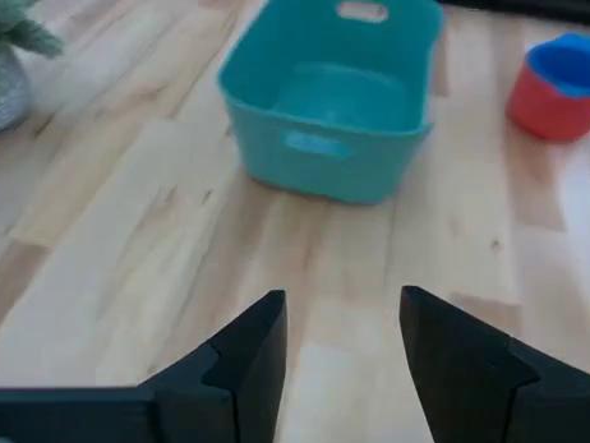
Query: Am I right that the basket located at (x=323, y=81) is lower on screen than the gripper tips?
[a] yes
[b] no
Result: b
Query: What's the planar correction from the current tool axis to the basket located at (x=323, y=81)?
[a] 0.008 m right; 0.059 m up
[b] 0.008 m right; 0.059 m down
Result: a
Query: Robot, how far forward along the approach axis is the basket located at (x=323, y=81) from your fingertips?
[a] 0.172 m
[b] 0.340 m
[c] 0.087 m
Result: b
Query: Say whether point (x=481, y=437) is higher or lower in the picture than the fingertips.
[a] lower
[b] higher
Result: a
